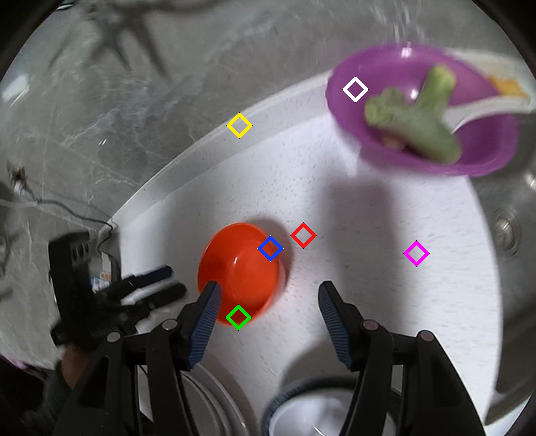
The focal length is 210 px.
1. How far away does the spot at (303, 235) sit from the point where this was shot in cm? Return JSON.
{"value_cm": 22.3}
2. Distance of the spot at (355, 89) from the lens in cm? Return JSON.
{"value_cm": 18.4}
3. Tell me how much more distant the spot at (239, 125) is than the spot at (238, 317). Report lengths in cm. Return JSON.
{"value_cm": 9.9}
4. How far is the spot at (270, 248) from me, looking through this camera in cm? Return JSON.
{"value_cm": 22.5}
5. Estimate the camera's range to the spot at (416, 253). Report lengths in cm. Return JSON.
{"value_cm": 15.1}
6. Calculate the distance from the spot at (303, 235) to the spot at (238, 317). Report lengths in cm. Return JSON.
{"value_cm": 11.1}
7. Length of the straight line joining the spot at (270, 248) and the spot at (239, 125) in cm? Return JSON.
{"value_cm": 20.6}
